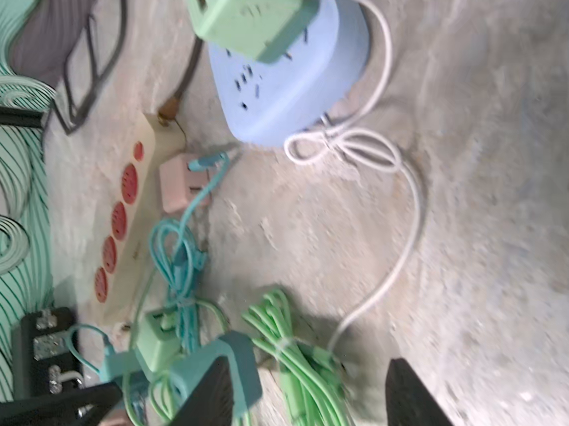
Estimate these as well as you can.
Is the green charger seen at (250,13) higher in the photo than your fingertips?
Yes.
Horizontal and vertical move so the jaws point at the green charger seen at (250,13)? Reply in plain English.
The gripper is lined up with the green charger seen at (250,13) once it moves 2.5 centimeters to the left and 8.5 centimeters up.
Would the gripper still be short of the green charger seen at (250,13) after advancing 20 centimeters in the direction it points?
No
